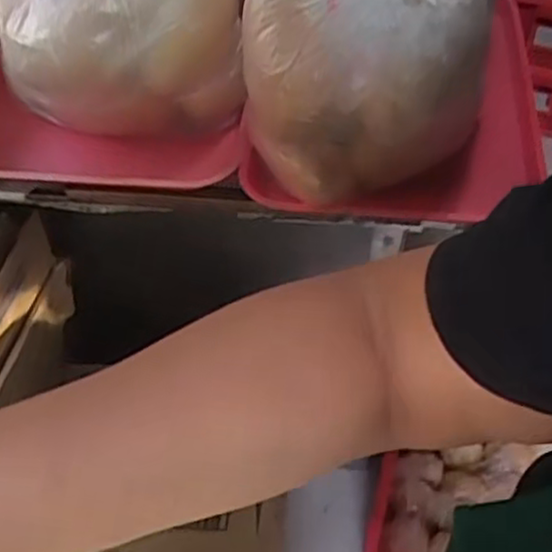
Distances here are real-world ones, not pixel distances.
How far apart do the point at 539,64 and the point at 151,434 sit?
1.63m

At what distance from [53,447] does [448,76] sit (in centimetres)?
46.4

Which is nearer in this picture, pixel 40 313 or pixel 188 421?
pixel 188 421

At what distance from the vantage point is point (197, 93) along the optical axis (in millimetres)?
720

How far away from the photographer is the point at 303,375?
0.929ft

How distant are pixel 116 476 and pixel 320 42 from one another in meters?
0.43

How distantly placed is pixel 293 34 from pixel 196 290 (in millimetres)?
492

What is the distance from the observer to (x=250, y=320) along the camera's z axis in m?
0.31

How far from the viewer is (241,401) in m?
0.28

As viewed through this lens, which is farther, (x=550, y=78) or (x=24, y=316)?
(x=550, y=78)

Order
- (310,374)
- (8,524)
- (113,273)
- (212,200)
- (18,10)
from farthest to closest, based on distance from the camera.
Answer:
(113,273) > (212,200) > (18,10) > (310,374) > (8,524)

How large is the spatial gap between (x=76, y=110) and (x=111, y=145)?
0.209 feet

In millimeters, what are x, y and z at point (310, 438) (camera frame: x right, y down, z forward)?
(14, 66, 292)

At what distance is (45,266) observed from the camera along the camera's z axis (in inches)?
32.28

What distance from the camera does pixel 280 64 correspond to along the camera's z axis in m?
0.60

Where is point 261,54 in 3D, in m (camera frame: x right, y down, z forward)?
(-0.012, -0.184, 0.601)

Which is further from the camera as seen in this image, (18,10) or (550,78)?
(550,78)

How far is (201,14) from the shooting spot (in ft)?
2.25

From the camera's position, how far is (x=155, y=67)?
0.68 meters

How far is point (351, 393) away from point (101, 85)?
1.634 ft

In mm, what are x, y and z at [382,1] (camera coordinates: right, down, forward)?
(88, -227, 594)

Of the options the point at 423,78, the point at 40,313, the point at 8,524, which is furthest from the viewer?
the point at 40,313

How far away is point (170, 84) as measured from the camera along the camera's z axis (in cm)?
70.5
